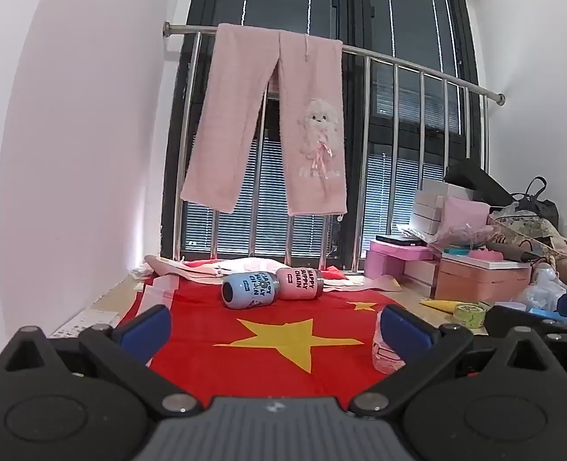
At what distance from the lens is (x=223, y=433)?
0.051 meters

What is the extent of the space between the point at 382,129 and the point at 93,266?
3.742 feet

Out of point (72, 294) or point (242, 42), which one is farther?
point (242, 42)

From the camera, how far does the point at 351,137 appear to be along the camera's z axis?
4.010 feet

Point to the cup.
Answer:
[384, 351]

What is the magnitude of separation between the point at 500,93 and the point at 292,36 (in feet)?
3.643

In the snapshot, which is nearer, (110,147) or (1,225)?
(1,225)

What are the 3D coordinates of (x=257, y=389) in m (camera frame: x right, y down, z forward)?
(-0.033, 0.206, 0.388)

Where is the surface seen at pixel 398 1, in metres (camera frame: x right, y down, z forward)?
(0.606, -1.189, 1.321)

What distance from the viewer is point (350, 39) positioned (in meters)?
1.258

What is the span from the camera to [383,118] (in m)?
1.250

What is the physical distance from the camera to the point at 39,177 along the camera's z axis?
377 mm

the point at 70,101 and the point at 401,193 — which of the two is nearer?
the point at 70,101

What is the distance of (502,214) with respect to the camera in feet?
3.155

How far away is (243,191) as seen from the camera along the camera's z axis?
1.162 metres

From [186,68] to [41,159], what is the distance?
883 millimetres

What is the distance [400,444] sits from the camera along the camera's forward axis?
47 millimetres

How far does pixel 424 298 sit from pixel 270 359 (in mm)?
574
